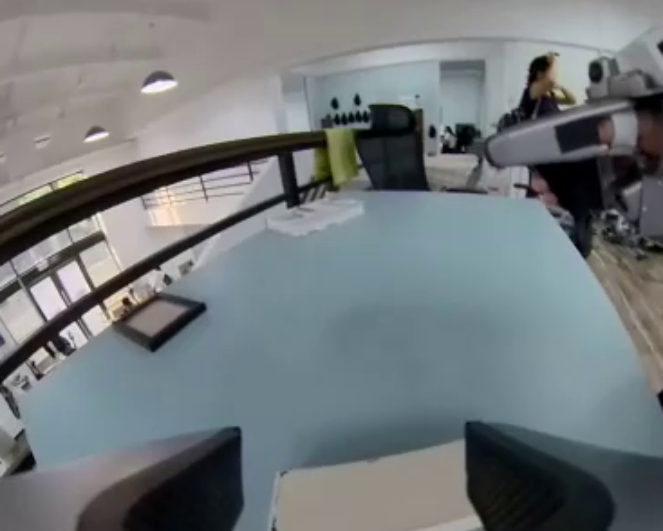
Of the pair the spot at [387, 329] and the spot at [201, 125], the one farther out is the spot at [201, 125].
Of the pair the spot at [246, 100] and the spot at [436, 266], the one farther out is the spot at [246, 100].
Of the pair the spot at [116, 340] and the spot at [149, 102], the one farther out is the spot at [149, 102].
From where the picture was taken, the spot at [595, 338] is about 23.2 centimetres away.
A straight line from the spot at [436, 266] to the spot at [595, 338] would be 26.7 centimetres long.
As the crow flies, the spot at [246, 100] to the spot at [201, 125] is 112.3 centimetres.
